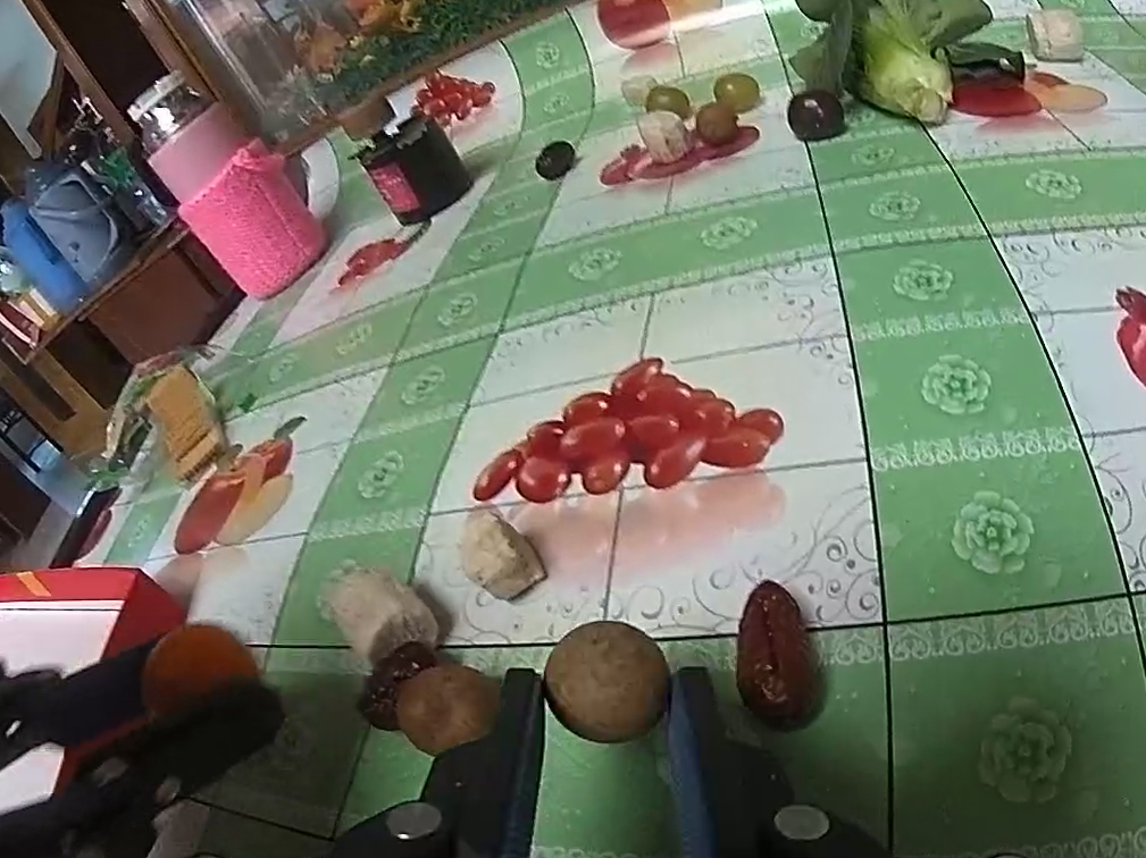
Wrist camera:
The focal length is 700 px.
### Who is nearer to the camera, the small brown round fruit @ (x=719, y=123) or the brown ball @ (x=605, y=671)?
brown ball

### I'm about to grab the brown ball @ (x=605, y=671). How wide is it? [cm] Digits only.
2.1

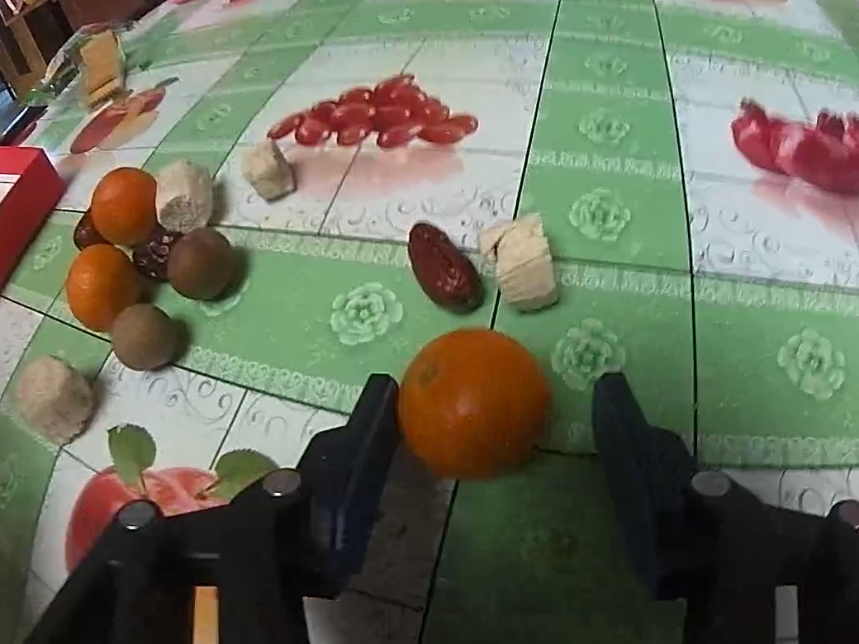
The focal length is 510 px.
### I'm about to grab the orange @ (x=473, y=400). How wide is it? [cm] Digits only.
3.2

